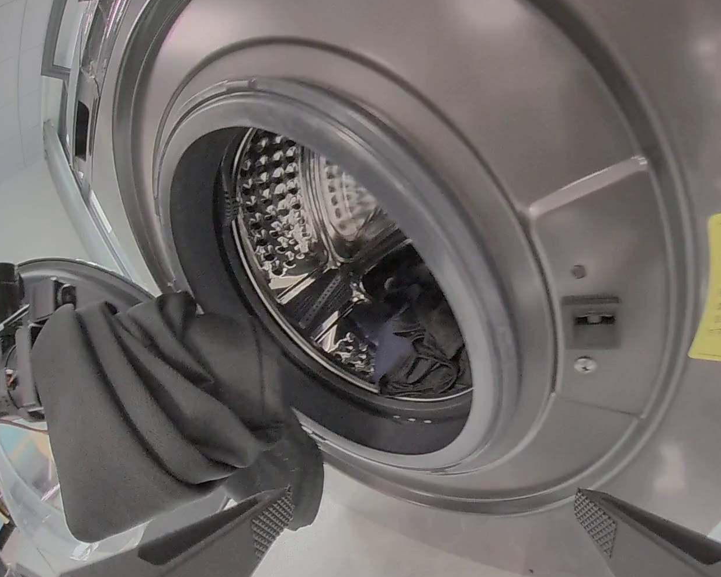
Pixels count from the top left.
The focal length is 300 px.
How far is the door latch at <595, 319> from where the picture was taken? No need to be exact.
Estimated at 8 cm.

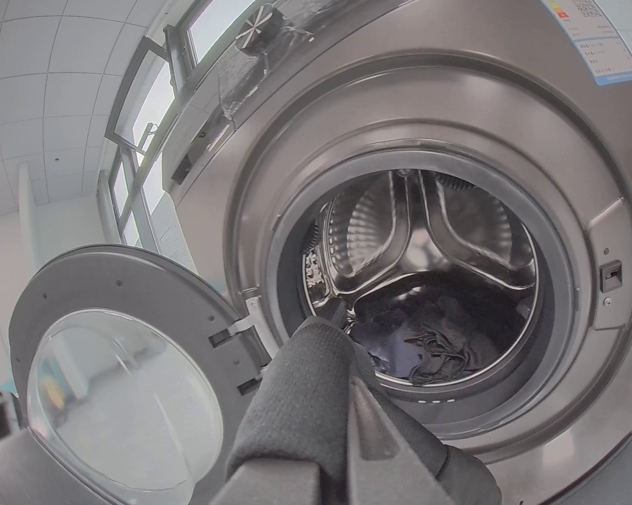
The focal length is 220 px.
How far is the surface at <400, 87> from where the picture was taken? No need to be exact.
Estimated at 14 cm.

